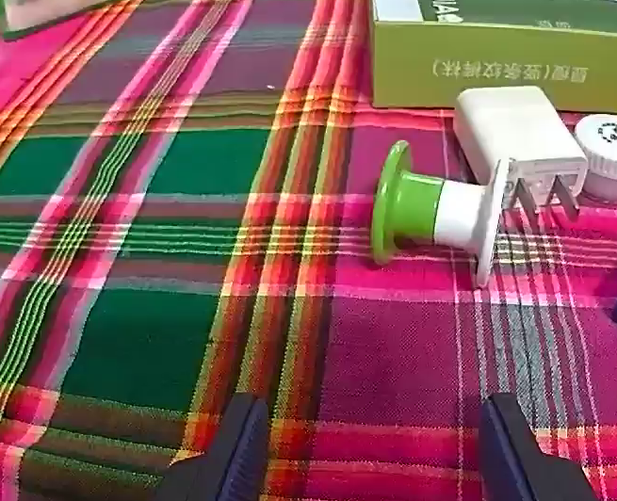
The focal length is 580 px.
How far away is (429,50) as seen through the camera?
190 millimetres

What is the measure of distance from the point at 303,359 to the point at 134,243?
2.71 inches

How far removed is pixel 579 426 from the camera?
0.385ft

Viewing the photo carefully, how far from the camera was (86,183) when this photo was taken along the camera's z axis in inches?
7.78

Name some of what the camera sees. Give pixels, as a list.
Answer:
- white charger plug [520,149]

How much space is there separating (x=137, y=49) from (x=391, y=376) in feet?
0.72

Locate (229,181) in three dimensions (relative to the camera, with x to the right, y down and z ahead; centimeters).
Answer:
(-2.6, -2.3, 19.0)

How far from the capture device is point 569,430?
11.7cm

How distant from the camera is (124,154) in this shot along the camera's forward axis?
0.678ft

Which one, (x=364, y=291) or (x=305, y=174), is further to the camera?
(x=305, y=174)

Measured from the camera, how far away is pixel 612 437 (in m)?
0.11

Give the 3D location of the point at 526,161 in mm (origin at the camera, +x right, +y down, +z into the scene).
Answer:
(62, -26, 157)

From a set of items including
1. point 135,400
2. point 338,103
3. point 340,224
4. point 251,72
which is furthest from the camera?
point 251,72

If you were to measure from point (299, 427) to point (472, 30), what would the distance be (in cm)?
14.0

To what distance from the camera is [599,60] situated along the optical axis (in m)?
0.18

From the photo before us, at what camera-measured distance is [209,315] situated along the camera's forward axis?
151 mm

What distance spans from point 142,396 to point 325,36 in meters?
0.19

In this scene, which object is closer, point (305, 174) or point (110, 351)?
point (110, 351)
